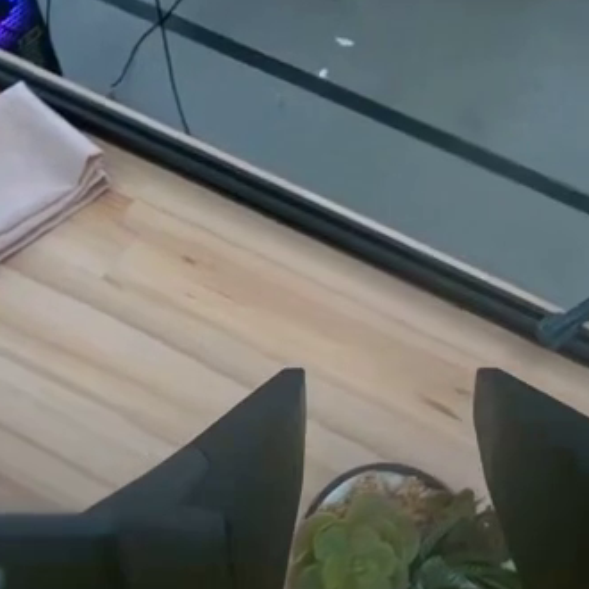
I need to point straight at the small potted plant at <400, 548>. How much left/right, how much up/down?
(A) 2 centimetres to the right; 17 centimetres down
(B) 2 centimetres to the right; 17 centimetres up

(A)

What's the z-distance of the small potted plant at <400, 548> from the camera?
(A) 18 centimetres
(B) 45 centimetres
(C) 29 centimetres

(C)

